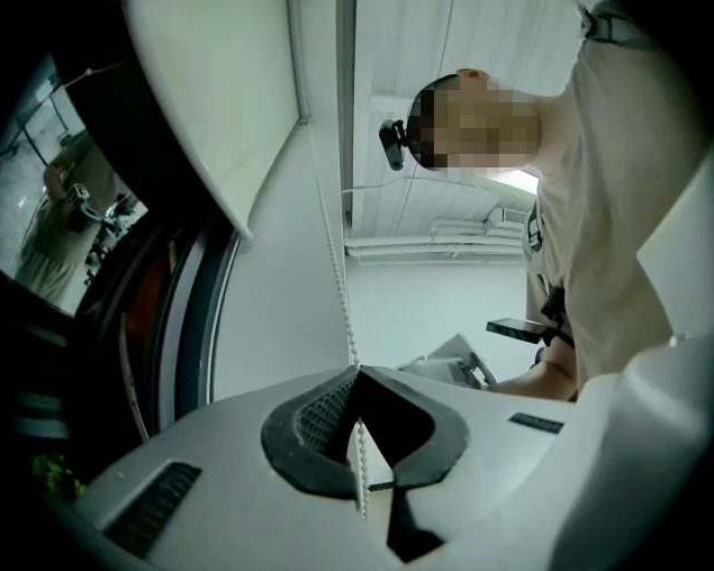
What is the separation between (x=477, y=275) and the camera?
214.5 cm

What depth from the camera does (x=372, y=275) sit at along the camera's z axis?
2171 millimetres

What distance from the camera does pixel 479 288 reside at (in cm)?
206.3

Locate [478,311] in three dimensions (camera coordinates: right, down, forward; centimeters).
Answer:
(157.6, 34.5, 192.8)

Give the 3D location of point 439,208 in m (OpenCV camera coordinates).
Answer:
(0.982, -0.924, 1.821)

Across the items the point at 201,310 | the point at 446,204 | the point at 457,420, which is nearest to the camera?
the point at 457,420

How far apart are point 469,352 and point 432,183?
6.203 feet

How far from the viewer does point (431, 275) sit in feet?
7.064

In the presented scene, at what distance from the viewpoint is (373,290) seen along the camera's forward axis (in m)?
2.085

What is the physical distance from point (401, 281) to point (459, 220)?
1133 mm

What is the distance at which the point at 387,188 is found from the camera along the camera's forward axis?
158.1cm

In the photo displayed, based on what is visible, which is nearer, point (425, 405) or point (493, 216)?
point (425, 405)

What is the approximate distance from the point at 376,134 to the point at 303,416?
158.1cm

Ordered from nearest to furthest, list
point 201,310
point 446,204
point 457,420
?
point 457,420 < point 201,310 < point 446,204

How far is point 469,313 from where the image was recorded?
1.926 meters

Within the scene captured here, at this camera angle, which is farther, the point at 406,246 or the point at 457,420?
the point at 406,246

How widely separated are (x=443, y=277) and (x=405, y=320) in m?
0.833

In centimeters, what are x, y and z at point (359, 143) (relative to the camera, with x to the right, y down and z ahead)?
(1.8, -111.0, 109.8)

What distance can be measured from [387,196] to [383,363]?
178.3cm

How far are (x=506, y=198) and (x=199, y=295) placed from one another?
2.780 meters

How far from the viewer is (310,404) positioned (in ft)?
0.218

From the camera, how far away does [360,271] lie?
7.244ft

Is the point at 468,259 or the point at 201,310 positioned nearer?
the point at 201,310
